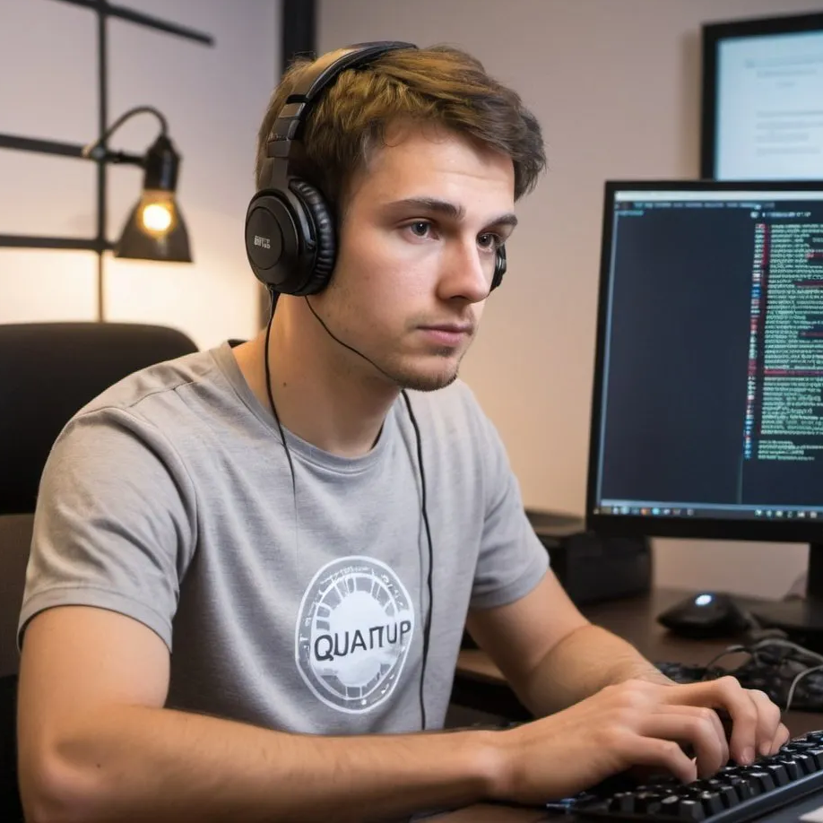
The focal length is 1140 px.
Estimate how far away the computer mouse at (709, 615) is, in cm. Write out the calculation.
Endpoints: (657, 620), (750, 620)
Physical size ≈ 11.5 cm
Size in the image = 750 - 657 = 93 px
Distance = focal length · physical size / size in the image = 1140 · 11.5 / 93 = 141.0 cm
